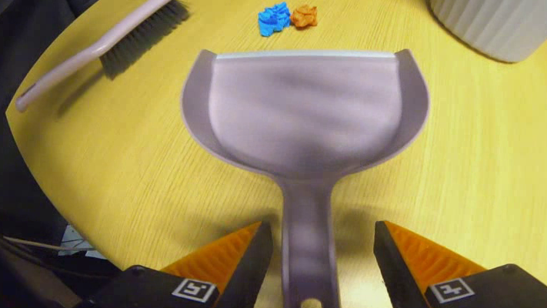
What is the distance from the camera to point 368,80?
0.196 meters

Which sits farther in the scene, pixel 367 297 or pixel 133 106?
pixel 133 106

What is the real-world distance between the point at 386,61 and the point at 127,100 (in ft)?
0.930

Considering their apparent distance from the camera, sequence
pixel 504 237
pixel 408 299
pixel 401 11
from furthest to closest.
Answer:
pixel 401 11, pixel 504 237, pixel 408 299

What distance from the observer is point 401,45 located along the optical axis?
21.8 centimetres

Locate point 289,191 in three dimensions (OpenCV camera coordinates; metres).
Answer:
(0.009, 0.027, 0.153)

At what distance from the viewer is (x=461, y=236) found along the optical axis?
0.145 meters

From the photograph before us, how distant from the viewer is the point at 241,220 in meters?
0.180

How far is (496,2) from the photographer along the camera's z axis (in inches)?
4.74

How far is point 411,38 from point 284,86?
0.167 m

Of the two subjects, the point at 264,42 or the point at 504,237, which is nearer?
the point at 504,237

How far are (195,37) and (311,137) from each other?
208 mm

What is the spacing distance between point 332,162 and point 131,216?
0.617 ft

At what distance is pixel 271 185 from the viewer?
0.187 m

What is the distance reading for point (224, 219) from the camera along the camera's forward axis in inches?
7.17

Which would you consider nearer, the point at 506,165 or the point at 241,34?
the point at 506,165

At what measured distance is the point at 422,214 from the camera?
15.8cm

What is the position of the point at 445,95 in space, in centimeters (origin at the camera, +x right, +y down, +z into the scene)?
(16.4, -6.1, 18.9)

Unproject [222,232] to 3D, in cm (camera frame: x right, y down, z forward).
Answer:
(-4.1, 6.8, 17.9)

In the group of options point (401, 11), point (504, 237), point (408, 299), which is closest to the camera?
point (408, 299)

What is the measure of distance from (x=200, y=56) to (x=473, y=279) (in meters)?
0.258

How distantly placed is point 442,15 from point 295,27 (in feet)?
0.636

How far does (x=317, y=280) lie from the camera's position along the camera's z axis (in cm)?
12.2
